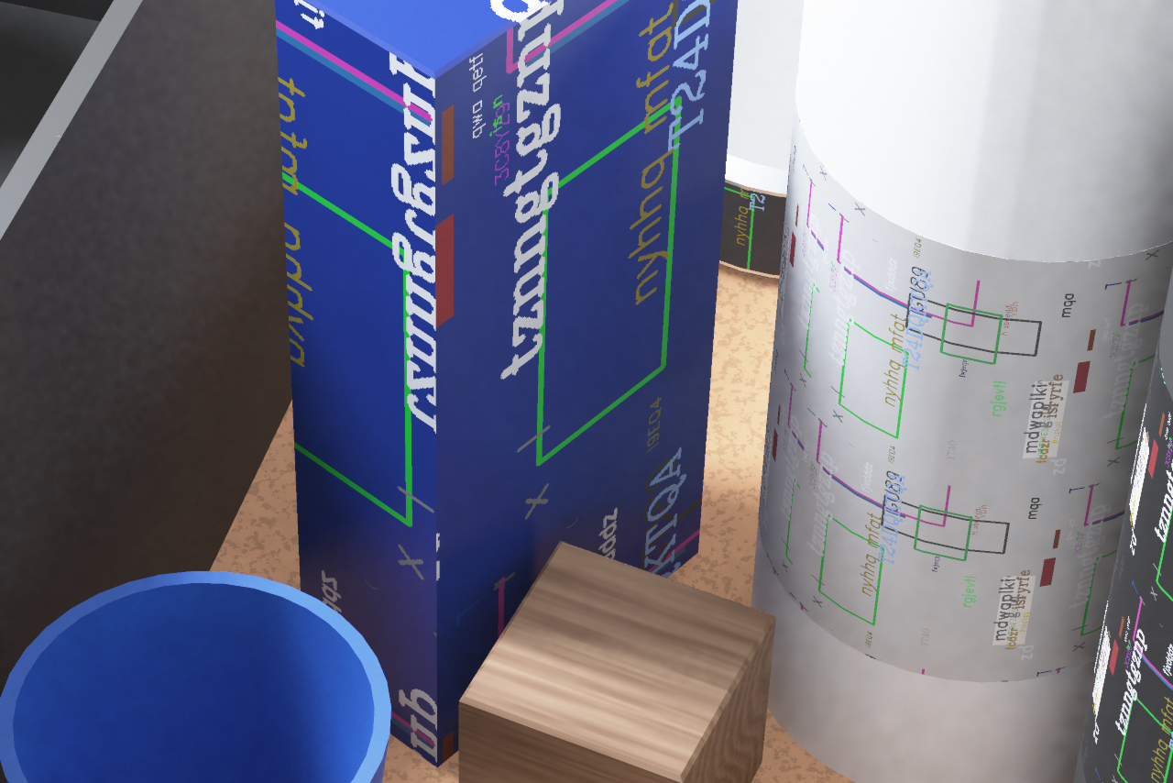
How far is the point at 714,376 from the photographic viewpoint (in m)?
0.839

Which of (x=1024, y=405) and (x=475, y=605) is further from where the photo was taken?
(x=475, y=605)

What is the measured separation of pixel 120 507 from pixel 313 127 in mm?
104

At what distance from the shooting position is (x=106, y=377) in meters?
0.689

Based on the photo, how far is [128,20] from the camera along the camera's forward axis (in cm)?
65.8

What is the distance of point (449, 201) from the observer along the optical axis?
25.32 inches

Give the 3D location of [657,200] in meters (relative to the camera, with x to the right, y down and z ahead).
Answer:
(0.014, -0.038, 0.702)

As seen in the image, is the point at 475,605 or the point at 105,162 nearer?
the point at 105,162

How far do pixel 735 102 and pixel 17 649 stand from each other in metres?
0.262

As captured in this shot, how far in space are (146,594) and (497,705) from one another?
0.081 m

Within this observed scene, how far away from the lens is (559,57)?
648 mm

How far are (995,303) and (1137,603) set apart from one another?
0.062 meters

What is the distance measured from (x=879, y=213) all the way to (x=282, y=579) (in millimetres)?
200

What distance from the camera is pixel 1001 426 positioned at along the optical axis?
0.669 meters

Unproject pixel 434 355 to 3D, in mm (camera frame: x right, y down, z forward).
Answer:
(-28, -7, 666)

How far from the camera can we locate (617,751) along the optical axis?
0.694 metres

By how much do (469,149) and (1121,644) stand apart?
0.154m

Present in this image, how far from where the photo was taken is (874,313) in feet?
2.177

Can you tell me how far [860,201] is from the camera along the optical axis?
650mm

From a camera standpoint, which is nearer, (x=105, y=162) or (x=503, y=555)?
(x=105, y=162)

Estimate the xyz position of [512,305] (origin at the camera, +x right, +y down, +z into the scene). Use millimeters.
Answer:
(-14, -16, 679)
